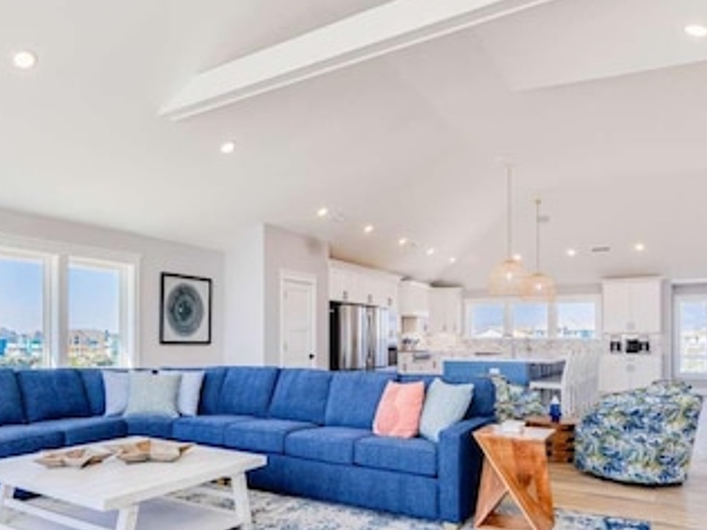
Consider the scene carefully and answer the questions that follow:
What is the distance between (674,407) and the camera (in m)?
4.72

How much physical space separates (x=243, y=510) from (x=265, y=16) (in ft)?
10.2

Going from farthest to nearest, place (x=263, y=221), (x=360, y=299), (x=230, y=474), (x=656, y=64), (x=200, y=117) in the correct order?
(x=360, y=299) > (x=263, y=221) > (x=200, y=117) > (x=656, y=64) > (x=230, y=474)

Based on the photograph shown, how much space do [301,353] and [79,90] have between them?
4349mm

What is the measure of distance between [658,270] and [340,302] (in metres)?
5.98

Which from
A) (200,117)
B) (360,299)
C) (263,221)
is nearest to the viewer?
(200,117)

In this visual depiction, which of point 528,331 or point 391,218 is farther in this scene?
point 528,331

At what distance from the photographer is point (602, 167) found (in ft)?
27.8

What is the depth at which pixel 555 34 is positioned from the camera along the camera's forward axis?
3.94m

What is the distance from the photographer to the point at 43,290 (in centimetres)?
560

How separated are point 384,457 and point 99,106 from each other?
3.13m

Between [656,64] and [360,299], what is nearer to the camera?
[656,64]

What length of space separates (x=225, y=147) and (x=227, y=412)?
232cm

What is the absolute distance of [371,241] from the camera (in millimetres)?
8705

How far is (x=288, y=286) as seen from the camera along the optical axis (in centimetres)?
749

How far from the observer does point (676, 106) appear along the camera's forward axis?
6.31 m

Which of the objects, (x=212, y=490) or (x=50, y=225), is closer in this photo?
(x=212, y=490)

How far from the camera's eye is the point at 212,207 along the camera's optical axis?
6.34 metres

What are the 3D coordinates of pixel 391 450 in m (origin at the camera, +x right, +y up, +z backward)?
(0.23, -1.18, -3.81)

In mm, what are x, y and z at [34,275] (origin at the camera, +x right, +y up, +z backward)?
(-3014, -101, -5535)

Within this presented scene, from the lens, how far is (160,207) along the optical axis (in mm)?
5996

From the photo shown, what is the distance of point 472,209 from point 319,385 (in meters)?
5.25

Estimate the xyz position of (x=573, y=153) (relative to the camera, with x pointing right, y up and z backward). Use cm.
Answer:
(254, 125, -779)
